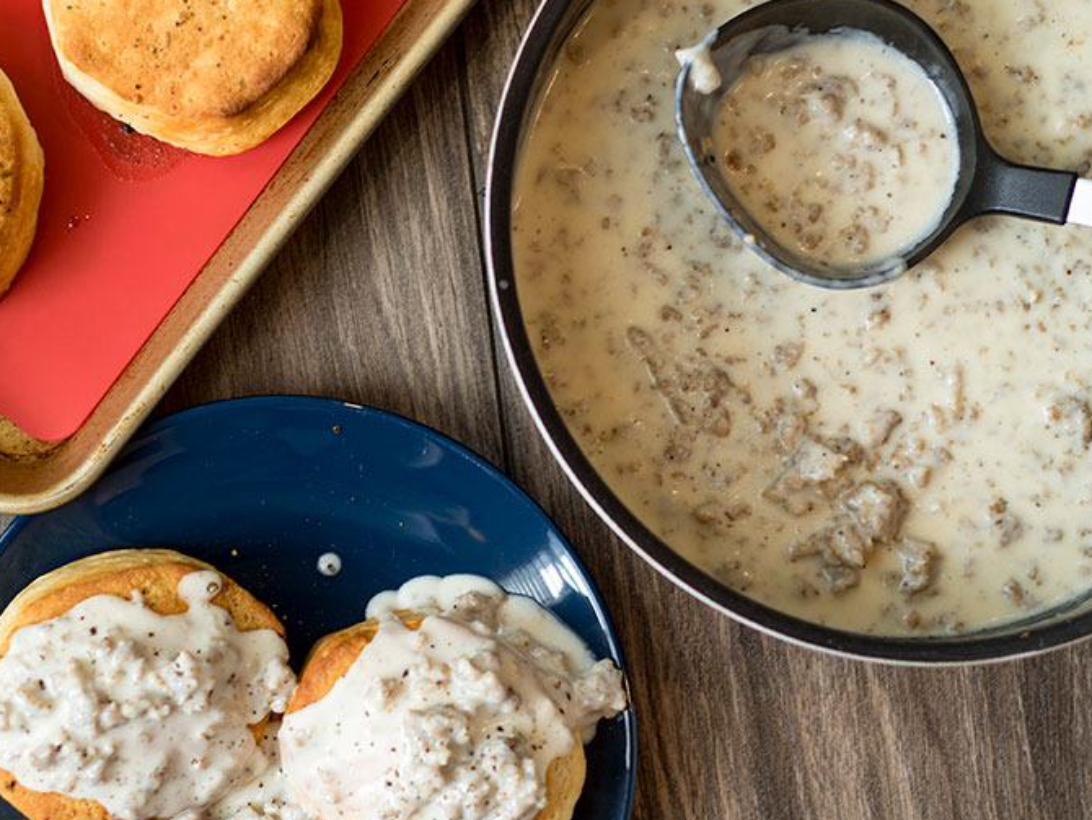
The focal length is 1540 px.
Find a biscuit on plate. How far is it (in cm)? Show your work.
Location: (62, 599)
Edges: (7, 797), (170, 550)
Span in the image = √((170 - 7)² + (797 - 550)²) = 296 px
Physical span ≈ 8.2 cm
Depth = focal length · physical span / span in the image = 1540 · 8.2 / 296 = 42.7 cm
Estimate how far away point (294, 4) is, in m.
0.417
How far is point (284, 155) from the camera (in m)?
0.440
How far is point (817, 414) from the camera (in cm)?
41.7
